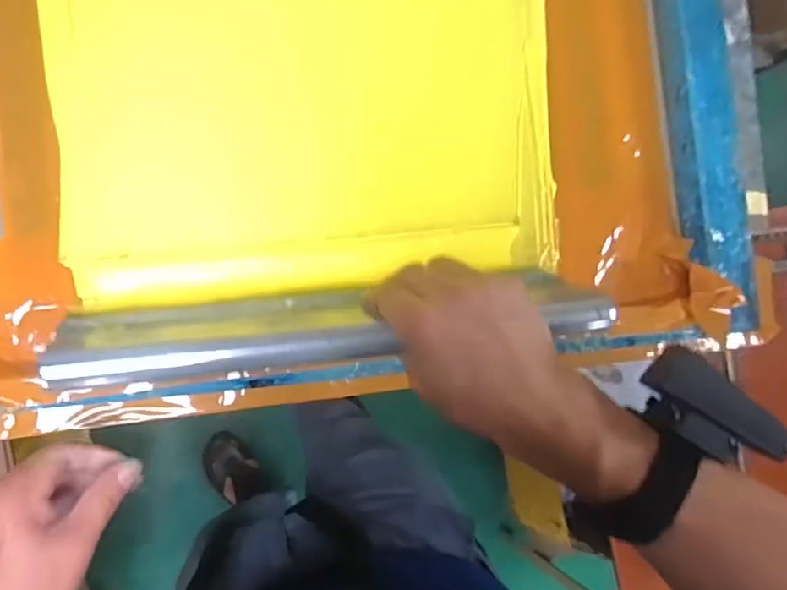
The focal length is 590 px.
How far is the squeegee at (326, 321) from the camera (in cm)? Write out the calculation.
Edge pixels: (38, 357), (611, 303)
Actual size: about 37.3 cm
Apparent size = sqrt((611 - 38)^2 + (357 - 303)^2) = 576 px
Depth = focal length * actual size / apparent size = 590 * 37.3 / 576 = 38.2 cm
